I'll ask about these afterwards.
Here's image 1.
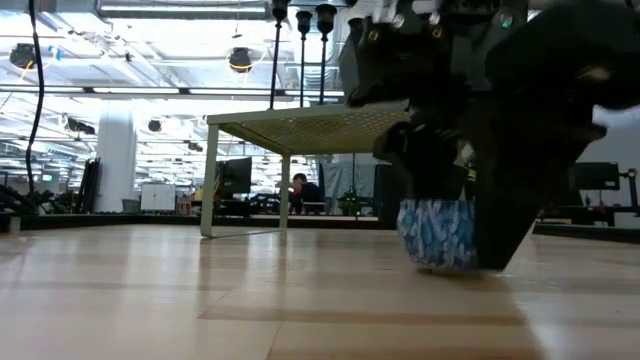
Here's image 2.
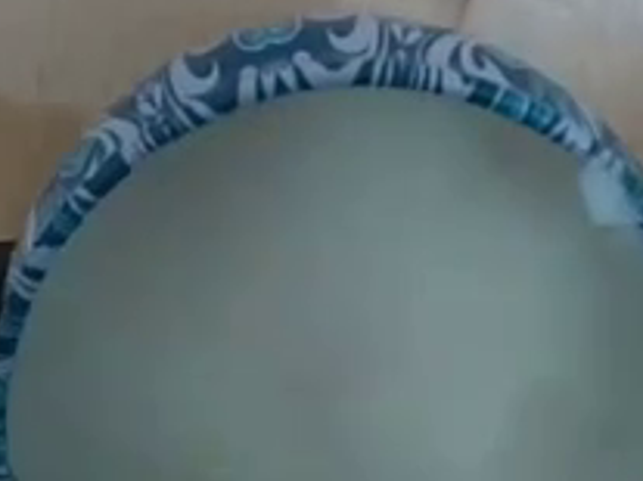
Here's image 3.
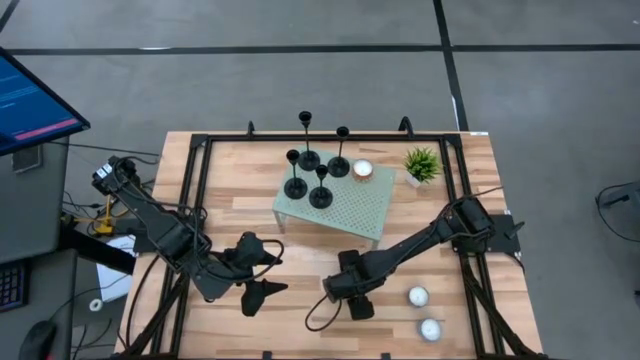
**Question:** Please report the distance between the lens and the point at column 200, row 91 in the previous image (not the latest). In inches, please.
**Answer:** 2.9 inches

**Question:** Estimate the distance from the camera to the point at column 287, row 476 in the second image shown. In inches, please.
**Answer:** 3.3 inches

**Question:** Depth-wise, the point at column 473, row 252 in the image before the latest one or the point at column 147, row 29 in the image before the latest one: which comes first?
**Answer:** the point at column 473, row 252 in the image before the latest one

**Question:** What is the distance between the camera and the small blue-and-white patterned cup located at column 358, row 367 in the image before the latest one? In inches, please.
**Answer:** 3.2 inches

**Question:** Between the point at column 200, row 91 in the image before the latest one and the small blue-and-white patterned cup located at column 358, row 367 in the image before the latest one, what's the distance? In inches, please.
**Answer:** 1.0 inches

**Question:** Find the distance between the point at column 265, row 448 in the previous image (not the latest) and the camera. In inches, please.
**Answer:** 3.2 inches

